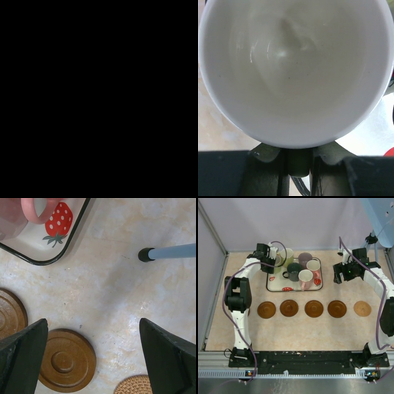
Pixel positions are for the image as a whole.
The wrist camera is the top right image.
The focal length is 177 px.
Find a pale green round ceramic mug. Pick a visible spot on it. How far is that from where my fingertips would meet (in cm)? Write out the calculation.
Where the fingertips would meet: pixel (300, 121), depth: about 14.9 cm
Pale green round ceramic mug: pixel (295, 73), depth: about 11.5 cm
Ahead = object depth - fingertip depth = 11.5 - 14.9 = -3.4 cm
Right of the fingertips: about -0.3 cm
Down from the fingertips: about -3.5 cm
Straight-line distance = sqrt(ahead^2 + right^2 + down^2) = sqrt((-3.4)^2 + (-0.3)^2 + (-3.5)^2) = 4.9 cm
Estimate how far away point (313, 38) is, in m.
0.112
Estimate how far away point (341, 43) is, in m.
0.096
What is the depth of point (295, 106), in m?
0.097
